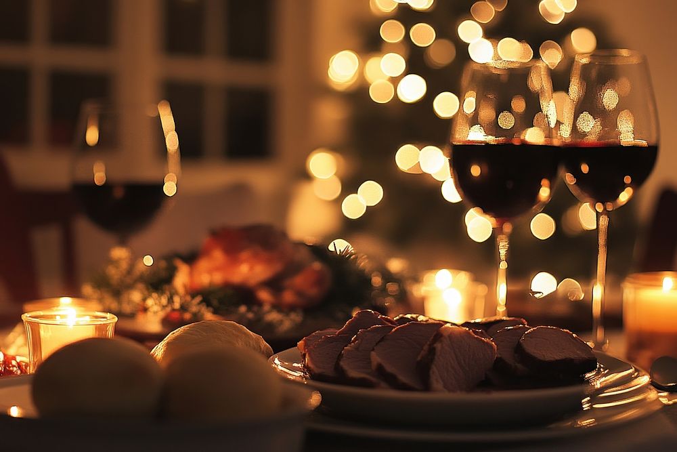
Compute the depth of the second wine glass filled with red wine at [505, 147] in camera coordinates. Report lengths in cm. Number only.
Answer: 121.3
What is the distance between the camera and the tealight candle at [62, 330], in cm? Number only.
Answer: 98.4
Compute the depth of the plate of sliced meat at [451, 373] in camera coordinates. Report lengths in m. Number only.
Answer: 0.864
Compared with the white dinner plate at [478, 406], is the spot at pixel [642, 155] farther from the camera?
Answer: Yes
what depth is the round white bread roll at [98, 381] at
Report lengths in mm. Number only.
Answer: 762
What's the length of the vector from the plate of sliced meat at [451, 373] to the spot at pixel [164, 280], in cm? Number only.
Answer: 55.2
